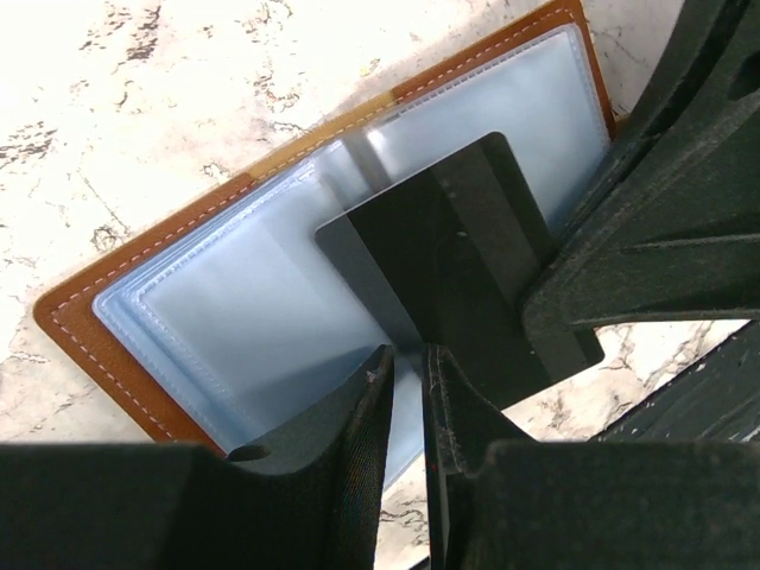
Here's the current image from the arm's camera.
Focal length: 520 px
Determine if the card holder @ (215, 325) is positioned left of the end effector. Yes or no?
yes
